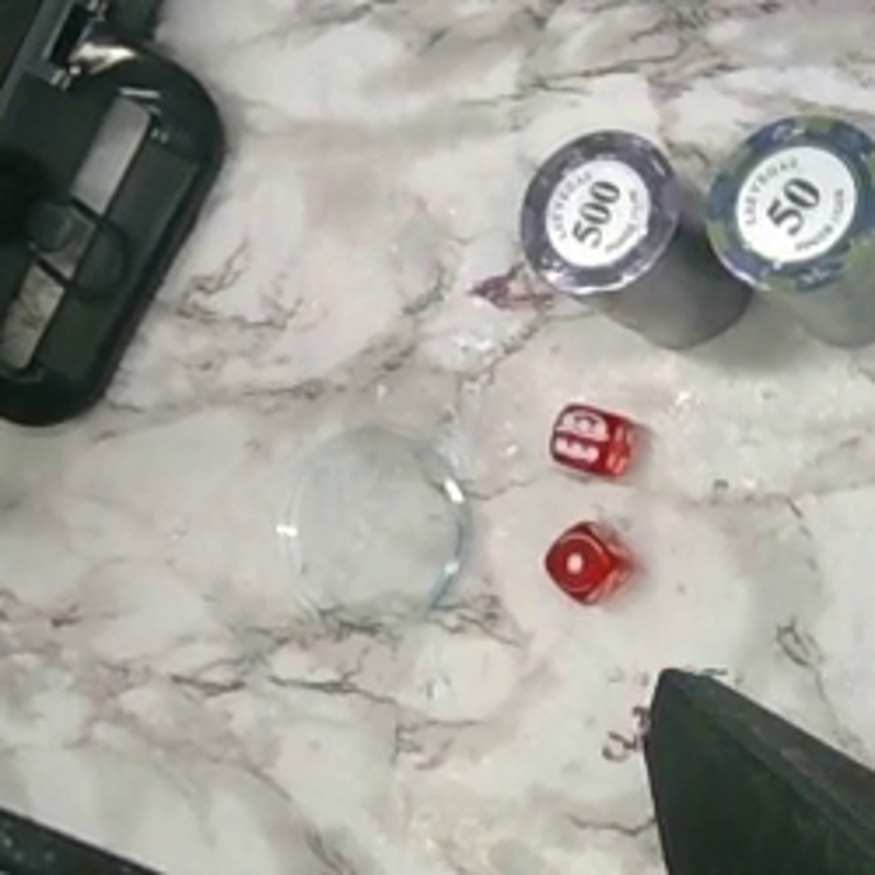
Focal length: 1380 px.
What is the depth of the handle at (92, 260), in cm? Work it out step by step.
Physical size: about 13.4 cm
Opposite edges: (35, 426), (163, 59)
Apparent size = sqrt((163 - 35)^2 + (426 - 59)^2) = 389 px
Distance from the camera = focal length * physical size / apparent size = 1380 * 13.4 / 389 = 47.5 cm
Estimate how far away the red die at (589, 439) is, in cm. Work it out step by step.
Physical size: about 2.3 cm
Opposite edges: (553, 428), (633, 454)
Apparent size = sqrt((633 - 553)^2 + (454 - 428)^2) = 84 px
Distance from the camera = focal length * physical size / apparent size = 1380 * 2.3 / 84 = 37.8 cm
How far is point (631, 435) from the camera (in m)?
0.386
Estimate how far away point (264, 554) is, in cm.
45.6
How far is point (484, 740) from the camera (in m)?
0.407
